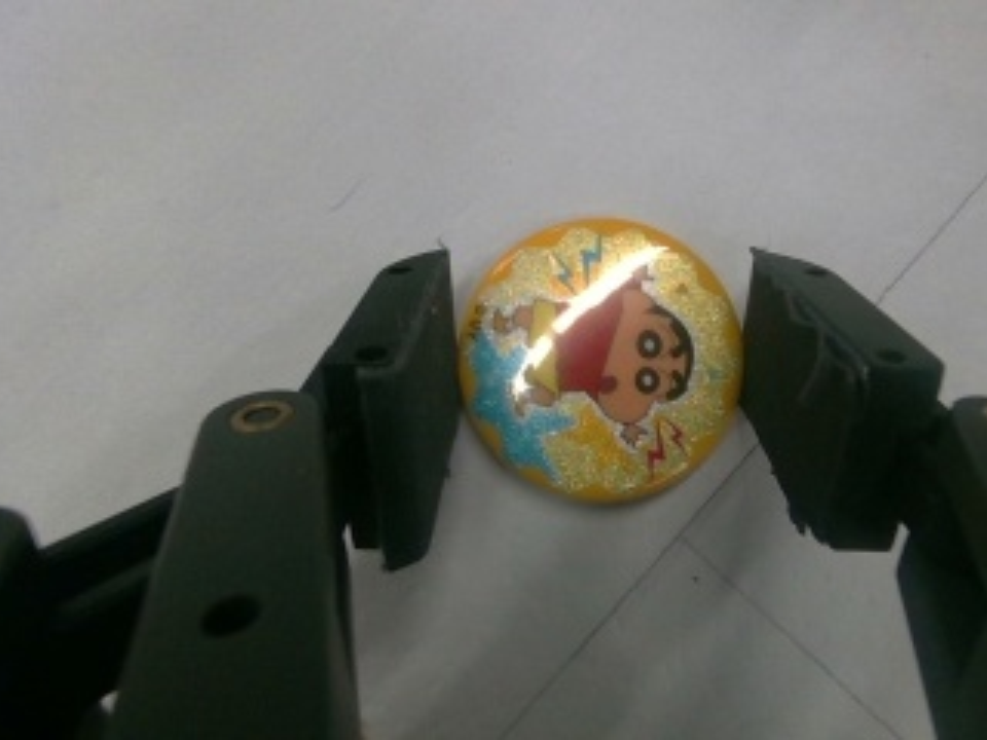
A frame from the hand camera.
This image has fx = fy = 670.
- teleop here, will the round badge fit between the pads at 0.1m open?
- yes
- Give me the depth of the round badge.
- 0.101m
